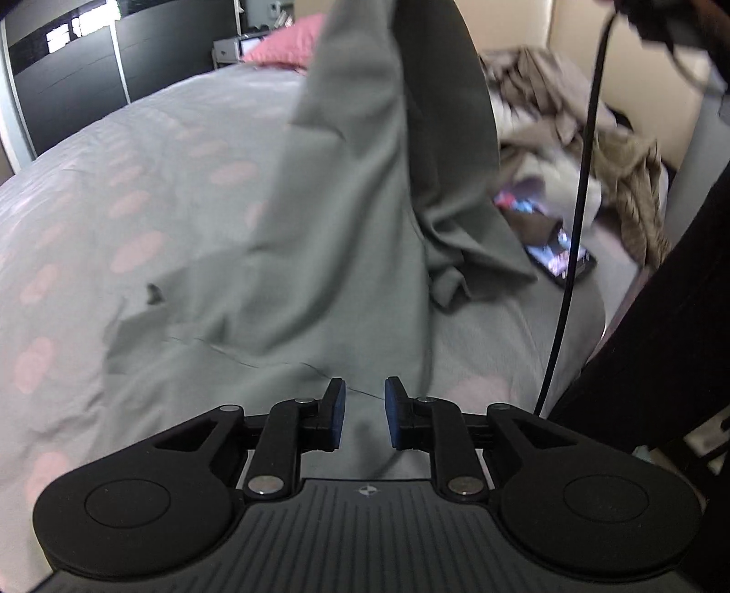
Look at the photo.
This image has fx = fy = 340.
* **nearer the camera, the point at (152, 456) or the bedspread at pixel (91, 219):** point at (152, 456)
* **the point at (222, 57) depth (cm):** 152
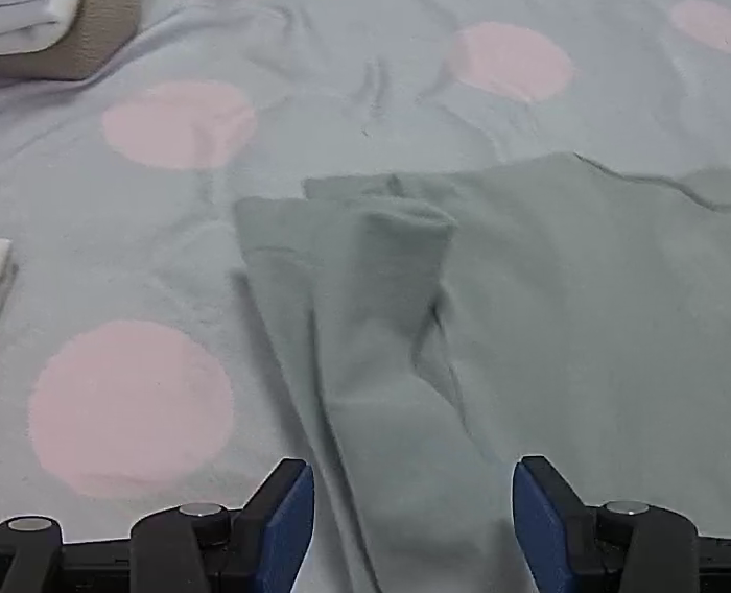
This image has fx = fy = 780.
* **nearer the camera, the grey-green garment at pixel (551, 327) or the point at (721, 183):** grey-green garment at pixel (551, 327)
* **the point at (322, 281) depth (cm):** 27
